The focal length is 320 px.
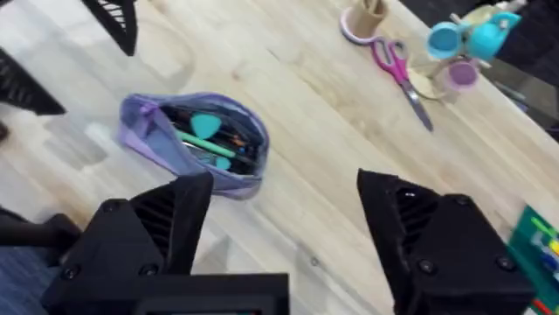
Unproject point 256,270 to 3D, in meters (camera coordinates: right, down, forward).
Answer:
(-0.039, 0.171, 0.464)

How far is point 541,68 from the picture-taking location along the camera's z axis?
80.84 inches

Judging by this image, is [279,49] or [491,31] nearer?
[491,31]

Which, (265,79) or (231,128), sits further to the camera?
(265,79)

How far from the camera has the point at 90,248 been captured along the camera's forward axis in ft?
0.376

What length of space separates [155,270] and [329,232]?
1.392 ft

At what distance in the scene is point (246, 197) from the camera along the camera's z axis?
491 millimetres

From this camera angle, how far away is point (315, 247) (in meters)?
0.494

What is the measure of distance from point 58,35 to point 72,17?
3.8 cm

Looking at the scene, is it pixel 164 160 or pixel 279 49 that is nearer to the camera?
pixel 164 160

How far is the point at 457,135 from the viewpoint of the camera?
619 millimetres

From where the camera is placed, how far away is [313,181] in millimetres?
524

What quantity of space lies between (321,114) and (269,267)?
10.59 inches

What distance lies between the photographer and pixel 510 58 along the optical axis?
2.010m

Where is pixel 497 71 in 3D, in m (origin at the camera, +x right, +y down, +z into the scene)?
(1.216, -0.464, 1.816)

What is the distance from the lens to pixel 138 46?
51.7 cm

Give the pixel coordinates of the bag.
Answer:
(196,149)

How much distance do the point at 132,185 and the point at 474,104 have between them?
0.653 m
